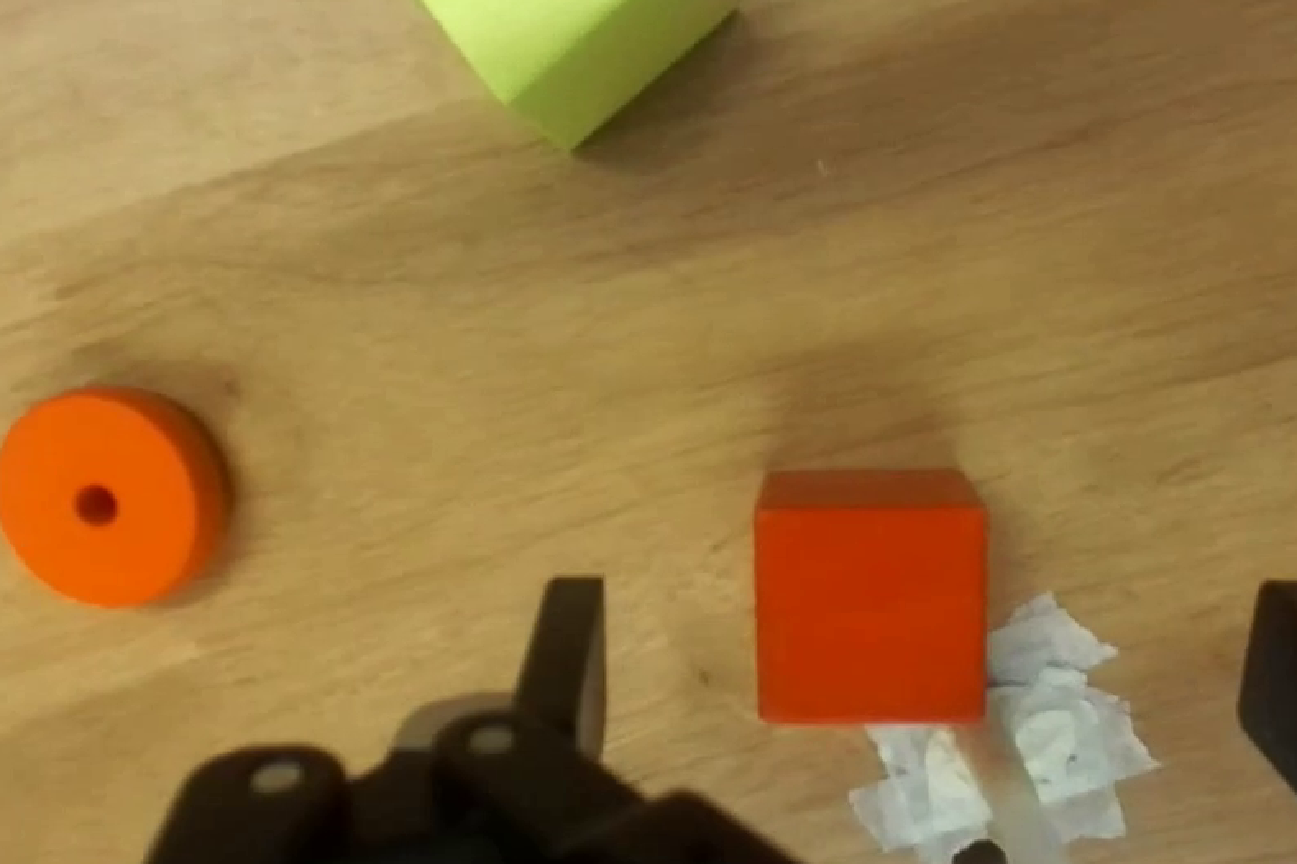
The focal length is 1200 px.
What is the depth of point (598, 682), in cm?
14.0
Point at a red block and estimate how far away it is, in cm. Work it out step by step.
Pixel: (872, 610)
Opposite edges: (754, 597), (985, 597)
Size in pixels = 985 − 754 = 231 px
Real size ≈ 3.2 cm
Distance = focal length × real size ÷ size in pixels = 1200 × 3.2 ÷ 231 = 16.6 cm
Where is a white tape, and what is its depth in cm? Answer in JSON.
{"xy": [1069, 766], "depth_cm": 19.8}
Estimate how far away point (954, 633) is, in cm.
16.6
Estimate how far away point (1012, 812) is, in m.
0.20
